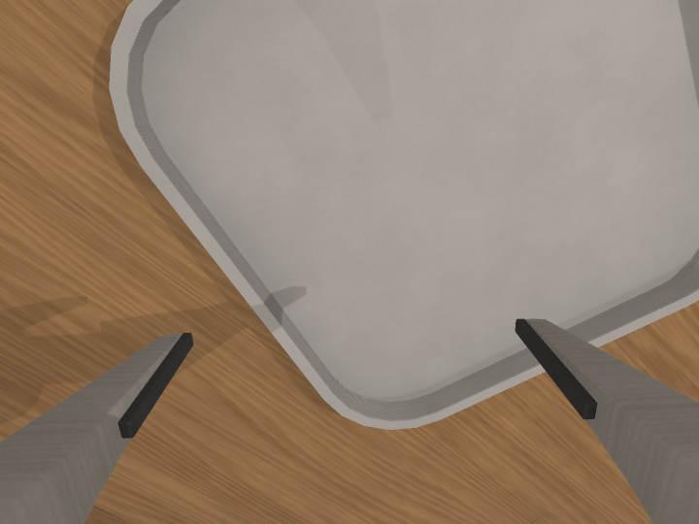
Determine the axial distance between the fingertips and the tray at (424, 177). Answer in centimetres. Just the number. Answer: 8.9
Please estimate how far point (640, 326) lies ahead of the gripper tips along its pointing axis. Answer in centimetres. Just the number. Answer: 8.7
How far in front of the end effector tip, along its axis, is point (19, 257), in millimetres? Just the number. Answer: 85
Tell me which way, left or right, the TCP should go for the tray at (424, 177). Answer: right
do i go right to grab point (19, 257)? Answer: No.
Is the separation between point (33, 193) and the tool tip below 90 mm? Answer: No.
